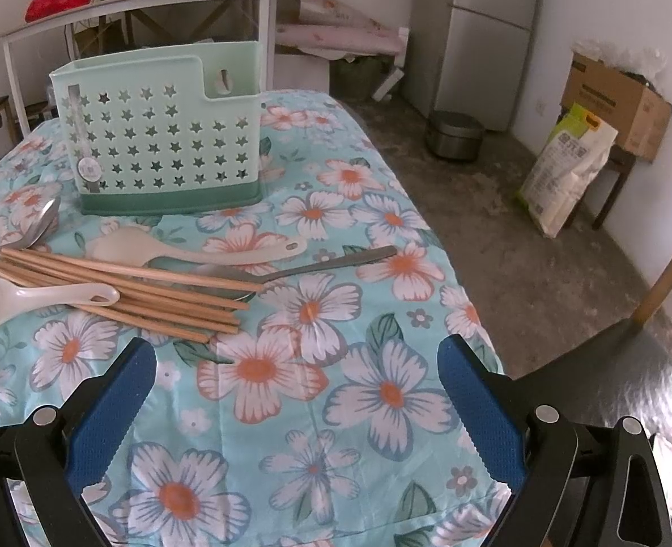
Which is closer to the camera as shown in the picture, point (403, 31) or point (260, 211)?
point (260, 211)

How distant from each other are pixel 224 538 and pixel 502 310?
96.8 cm

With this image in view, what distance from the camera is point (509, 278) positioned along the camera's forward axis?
1.03 meters

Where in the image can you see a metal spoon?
[34, 228]

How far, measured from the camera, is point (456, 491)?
0.15 m

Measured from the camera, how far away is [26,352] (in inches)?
6.35

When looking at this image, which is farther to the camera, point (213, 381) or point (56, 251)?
point (56, 251)

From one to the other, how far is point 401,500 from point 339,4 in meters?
2.33

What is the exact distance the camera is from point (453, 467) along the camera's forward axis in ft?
0.54

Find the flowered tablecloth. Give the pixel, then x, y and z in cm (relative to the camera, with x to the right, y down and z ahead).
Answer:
(311, 468), at (-1.0, 10.0, 15.7)

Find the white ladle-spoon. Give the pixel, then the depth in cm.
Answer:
(23, 301), 18.1 cm

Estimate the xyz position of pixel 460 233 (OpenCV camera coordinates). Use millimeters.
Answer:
(434, -132, 1151)

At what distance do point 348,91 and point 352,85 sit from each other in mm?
45

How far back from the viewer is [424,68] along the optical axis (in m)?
1.80

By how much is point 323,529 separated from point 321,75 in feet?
6.38

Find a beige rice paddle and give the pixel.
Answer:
[182, 250]

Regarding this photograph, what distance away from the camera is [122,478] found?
132mm

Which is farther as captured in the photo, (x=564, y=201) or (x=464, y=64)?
(x=464, y=64)

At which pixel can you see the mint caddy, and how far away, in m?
(162, 137), 0.233 m

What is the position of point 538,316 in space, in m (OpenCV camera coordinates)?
(0.617, 0.140, 0.926)

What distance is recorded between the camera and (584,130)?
0.99 meters

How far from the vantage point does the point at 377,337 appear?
21.8 cm
